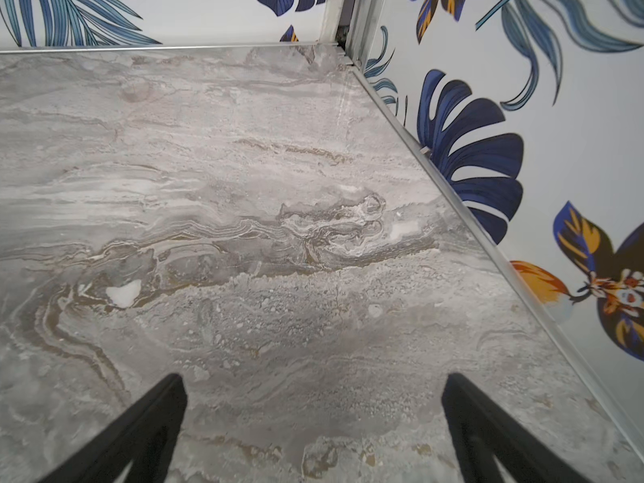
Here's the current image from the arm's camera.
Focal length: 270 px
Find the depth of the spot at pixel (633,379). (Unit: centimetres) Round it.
21 cm
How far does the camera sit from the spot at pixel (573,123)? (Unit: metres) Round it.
0.22 m
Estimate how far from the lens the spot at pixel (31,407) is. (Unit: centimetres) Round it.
14 cm
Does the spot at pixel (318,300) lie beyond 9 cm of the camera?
yes
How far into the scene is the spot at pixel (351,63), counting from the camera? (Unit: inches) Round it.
16 in
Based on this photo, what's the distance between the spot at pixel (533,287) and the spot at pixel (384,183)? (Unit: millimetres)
168 mm
